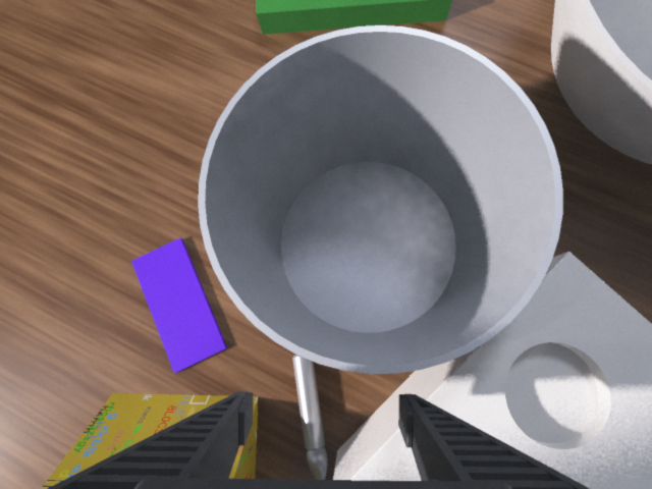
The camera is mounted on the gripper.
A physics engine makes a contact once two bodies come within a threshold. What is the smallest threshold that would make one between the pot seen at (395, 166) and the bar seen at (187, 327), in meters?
about 0.040m

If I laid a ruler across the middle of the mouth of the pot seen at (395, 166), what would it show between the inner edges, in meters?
about 0.106m

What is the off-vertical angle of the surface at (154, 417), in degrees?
about 32°

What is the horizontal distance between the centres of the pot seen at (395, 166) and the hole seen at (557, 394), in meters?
about 0.091m

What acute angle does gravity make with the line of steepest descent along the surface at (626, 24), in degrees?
about 90°

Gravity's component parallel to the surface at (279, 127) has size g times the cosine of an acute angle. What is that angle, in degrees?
about 4°

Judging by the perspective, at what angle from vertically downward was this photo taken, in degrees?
about 12°

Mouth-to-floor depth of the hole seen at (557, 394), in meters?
about 0.008m

